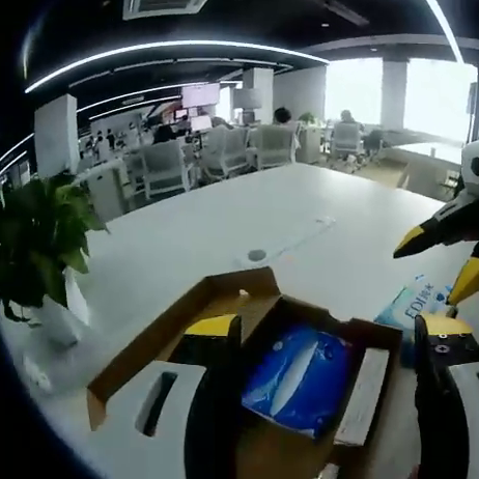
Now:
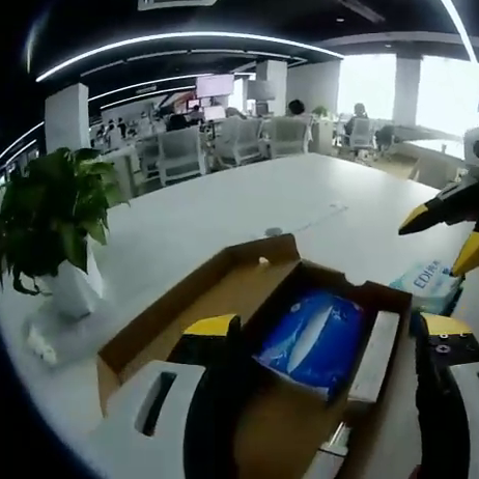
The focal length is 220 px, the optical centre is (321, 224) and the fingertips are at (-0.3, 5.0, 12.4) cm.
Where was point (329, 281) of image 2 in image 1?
[312, 317]
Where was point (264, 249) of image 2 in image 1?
[244, 282]
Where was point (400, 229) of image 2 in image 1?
[395, 252]
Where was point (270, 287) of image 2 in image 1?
[248, 327]
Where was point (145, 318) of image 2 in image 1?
[134, 348]
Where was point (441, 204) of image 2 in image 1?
[437, 225]
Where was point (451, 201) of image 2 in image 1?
[448, 221]
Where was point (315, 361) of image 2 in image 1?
[300, 402]
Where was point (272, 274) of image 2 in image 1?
[253, 308]
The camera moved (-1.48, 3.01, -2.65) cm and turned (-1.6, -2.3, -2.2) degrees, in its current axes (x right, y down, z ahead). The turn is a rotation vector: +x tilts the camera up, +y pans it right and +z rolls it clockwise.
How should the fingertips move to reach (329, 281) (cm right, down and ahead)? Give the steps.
Same point in image 1: (312, 317)
Lens distortion: too large to triangulate
Depth ≈ 27.4 cm
Right of the camera ≈ 1.0 cm
Down from the camera ≈ 7.3 cm
From the fingertips = (right, down, depth) - fingertips = (1.0, 7.3, 27.4) - (-0.3, 5.0, 12.4) = (1.3, 2.3, 15.0) cm
Would the fingertips close on that exact spot? no
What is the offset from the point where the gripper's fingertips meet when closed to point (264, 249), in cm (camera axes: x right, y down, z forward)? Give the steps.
Same point in image 1: (244, 282)
Lens distortion: too large to triangulate
Depth ≈ 32.1 cm
Right of the camera ≈ -8.5 cm
Down from the camera ≈ 3.8 cm
From the fingertips = (right, down, depth) - fingertips = (-8.5, 3.8, 32.1) - (-0.3, 5.0, 12.4) = (-8.2, -1.2, 19.7) cm
Would the fingertips close on that exact spot? no
